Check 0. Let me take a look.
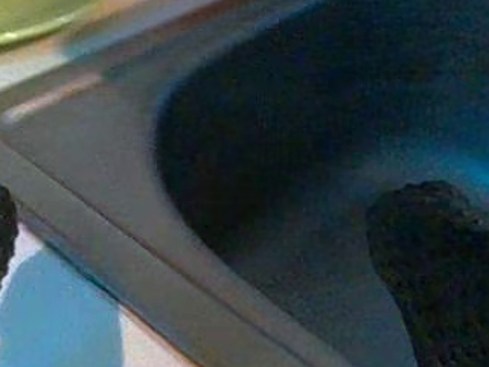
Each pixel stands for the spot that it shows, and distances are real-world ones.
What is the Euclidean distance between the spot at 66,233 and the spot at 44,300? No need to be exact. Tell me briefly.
roughly 3 cm
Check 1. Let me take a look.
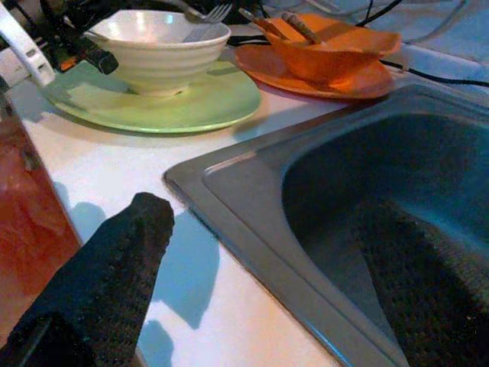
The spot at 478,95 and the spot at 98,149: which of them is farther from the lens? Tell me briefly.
The spot at 478,95 is the farther one.
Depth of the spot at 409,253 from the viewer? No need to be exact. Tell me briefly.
Looks like 7 cm.
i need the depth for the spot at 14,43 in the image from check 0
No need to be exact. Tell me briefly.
It's 28 cm away.
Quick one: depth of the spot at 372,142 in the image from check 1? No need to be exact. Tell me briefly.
36 cm.
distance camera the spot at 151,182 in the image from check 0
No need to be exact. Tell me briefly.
The depth is 22 cm.
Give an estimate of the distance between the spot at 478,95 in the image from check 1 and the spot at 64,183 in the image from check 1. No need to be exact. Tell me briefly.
51 cm
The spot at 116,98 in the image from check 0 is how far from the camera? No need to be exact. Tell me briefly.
It's roughly 26 cm from the lens.
